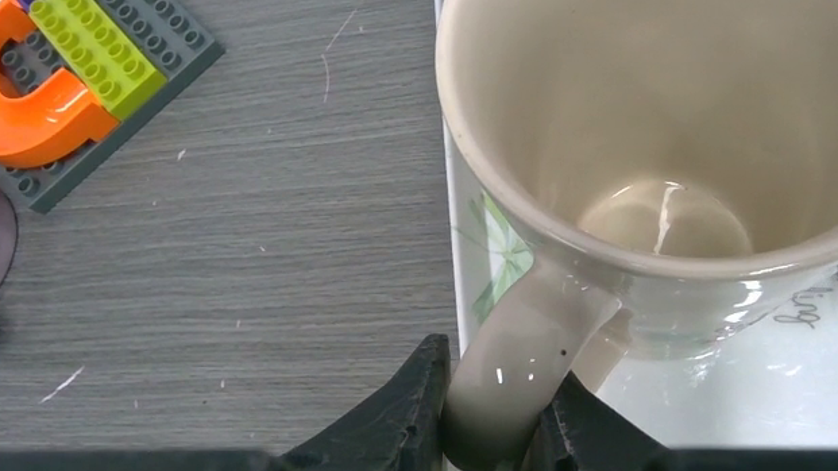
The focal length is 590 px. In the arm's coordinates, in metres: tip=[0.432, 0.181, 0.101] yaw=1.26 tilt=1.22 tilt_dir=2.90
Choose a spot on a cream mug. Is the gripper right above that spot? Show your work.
Cream mug: pixel (721, 109)
Spot straight below the gripper: (532, 401)
Gap right in the picture ≈ 0.064 m
Gap up in the picture ≈ 0.064 m
Picture right, in the arm's axes = (cos(yaw), sin(yaw)) = (cos(1.26), sin(1.26)) = (0.306, 0.952)
Picture up, in the arm's axes = (-sin(yaw), cos(yaw)) = (-0.952, 0.306)
Move = gap right × picture right + gap up × picture up = 0.064 × (0.306, 0.952) + 0.064 × (-0.952, 0.306) = (-0.041, 0.081) m
Goal = tip + move = (0.432, 0.181) + (-0.041, 0.081) = (0.391, 0.262) m
Length of the move = √((-0.041)² + 0.081²) = 0.091 m
Lined up (within 0.02 m)? 0.091 ≥ 0.02, so no
